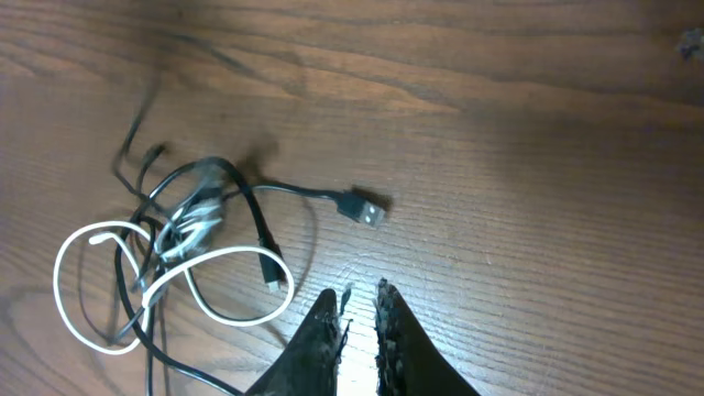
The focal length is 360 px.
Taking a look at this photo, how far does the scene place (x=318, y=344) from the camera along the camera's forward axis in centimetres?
6.6

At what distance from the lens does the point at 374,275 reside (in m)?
0.216

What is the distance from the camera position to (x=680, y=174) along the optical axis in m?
0.169

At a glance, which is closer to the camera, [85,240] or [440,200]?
[440,200]

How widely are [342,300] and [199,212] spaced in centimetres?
11.6

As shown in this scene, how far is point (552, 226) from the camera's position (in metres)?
0.186

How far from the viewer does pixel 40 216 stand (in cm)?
31.5

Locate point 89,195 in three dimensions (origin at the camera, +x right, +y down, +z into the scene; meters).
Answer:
(-0.216, -0.001, 0.295)

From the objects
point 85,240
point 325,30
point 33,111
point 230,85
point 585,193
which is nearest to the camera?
point 585,193

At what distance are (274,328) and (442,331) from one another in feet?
0.357

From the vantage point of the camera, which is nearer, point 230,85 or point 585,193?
point 585,193

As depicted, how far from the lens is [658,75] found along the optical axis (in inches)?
6.82

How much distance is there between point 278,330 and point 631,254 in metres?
0.204

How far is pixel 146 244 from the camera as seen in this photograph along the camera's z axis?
274 millimetres

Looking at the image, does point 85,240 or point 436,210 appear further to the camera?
point 85,240

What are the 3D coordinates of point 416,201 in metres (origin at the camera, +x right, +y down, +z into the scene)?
(0.040, 0.003, 0.209)

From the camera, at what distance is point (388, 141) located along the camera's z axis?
0.706ft

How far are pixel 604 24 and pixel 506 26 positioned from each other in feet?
0.153

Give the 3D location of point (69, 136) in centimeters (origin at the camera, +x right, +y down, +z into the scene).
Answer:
(-24.1, -5.1, 30.6)

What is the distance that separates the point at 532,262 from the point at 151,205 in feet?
0.869

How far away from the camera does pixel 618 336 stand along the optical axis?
0.575 ft

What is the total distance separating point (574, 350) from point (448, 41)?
18.0 centimetres

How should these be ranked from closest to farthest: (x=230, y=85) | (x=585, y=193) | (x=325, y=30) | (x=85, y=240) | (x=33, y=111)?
(x=585, y=193) < (x=325, y=30) < (x=230, y=85) < (x=85, y=240) < (x=33, y=111)
